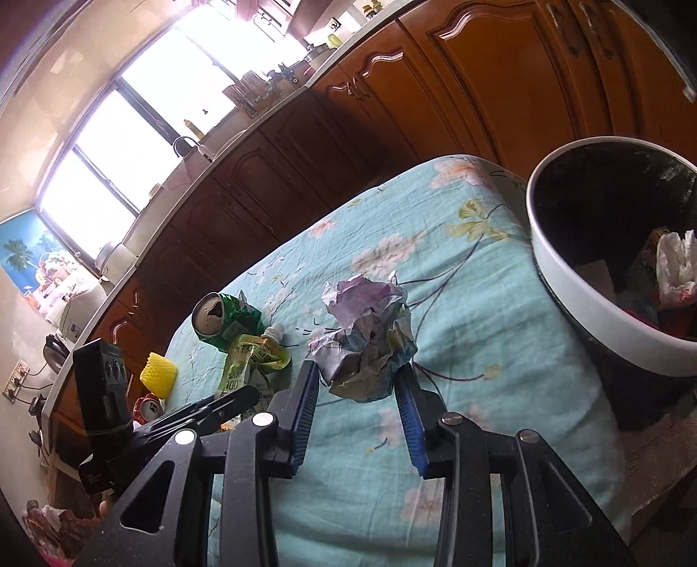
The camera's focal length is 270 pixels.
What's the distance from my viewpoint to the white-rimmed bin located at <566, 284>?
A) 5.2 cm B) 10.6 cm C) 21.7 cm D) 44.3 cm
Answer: B)
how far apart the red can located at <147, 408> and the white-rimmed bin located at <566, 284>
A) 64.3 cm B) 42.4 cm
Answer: A)
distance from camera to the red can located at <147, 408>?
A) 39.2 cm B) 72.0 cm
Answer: A)
